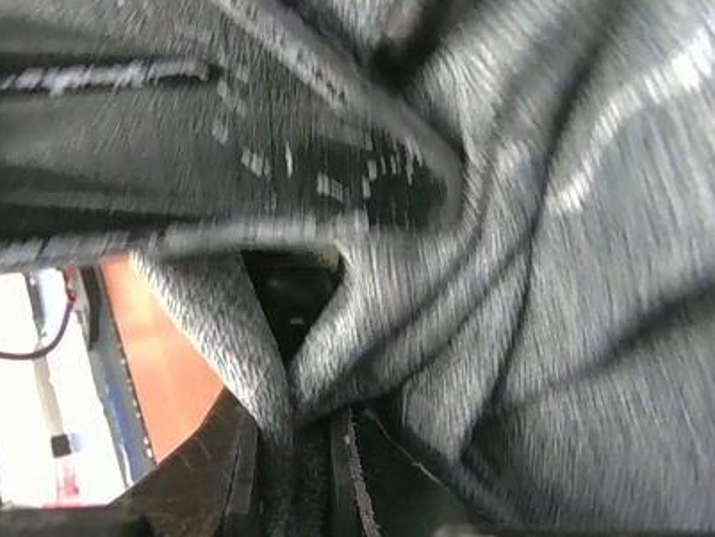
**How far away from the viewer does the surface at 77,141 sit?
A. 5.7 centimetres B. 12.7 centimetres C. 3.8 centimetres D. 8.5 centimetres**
D

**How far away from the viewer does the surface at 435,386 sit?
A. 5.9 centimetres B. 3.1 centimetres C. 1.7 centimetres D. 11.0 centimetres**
D

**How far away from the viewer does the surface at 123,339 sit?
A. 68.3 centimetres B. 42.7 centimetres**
B

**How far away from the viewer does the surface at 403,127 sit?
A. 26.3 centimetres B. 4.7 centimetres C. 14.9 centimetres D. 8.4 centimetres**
D

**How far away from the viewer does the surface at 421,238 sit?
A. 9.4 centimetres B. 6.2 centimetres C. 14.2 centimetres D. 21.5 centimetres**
A

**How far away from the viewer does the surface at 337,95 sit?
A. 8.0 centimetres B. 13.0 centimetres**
A

